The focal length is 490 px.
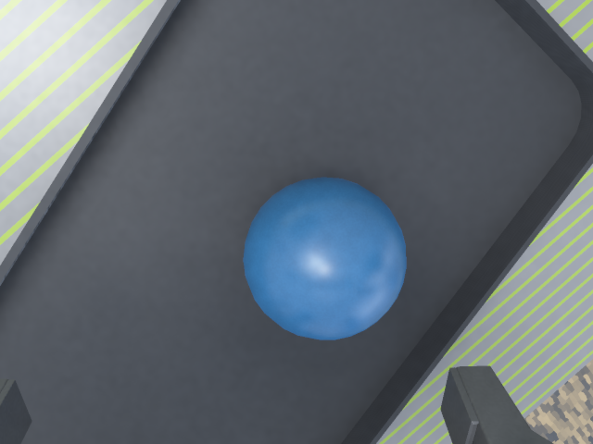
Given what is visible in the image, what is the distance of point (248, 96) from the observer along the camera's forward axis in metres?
0.211

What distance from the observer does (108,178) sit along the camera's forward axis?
206mm

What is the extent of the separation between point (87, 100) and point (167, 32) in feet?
0.138

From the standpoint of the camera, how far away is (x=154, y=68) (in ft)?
0.650

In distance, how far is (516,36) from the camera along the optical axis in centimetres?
23.4

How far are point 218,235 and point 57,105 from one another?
0.278 feet

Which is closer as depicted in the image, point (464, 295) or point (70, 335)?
point (70, 335)

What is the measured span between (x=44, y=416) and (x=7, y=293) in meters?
0.065

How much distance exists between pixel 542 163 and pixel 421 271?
3.33 inches

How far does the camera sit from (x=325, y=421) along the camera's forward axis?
0.897 feet

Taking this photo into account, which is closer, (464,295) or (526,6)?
(526,6)

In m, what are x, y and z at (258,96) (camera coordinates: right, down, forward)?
(-0.016, -0.054, 0.212)

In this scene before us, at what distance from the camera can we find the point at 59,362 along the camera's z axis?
22.5cm

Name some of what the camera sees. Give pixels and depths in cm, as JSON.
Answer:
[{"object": "ball", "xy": [324, 258], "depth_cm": 17.2}, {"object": "tray", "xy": [190, 181], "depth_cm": 21.5}]

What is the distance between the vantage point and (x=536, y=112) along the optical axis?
0.816ft

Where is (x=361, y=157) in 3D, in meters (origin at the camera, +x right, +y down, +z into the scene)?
(0.031, -0.030, 0.232)

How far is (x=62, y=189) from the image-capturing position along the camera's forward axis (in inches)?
7.99
